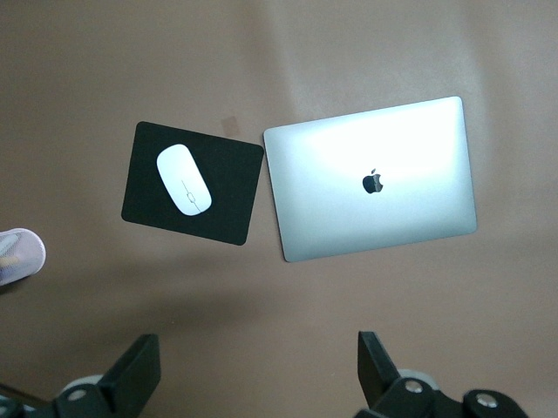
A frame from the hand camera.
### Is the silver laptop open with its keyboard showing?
No, the laptop is closed.

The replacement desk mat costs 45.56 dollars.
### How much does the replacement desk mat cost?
The replacement desk mat costs 45.56 dollars.

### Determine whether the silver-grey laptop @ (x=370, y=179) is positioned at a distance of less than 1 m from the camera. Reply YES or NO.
YES

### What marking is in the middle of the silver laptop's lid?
There is a dark apple-shaped logo with a bite taken out of it.

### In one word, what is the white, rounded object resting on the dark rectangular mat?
Mouse

